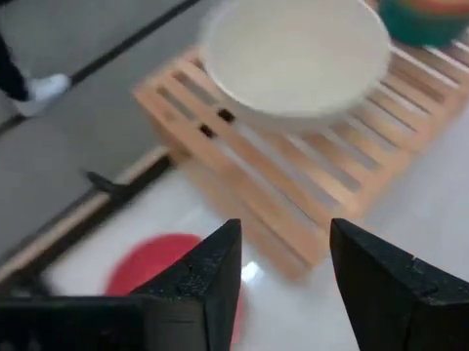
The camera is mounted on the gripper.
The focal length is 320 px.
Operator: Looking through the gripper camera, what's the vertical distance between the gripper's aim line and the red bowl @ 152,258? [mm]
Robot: down: 163
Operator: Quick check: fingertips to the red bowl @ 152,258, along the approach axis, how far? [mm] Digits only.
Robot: 224
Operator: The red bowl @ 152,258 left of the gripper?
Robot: Yes.
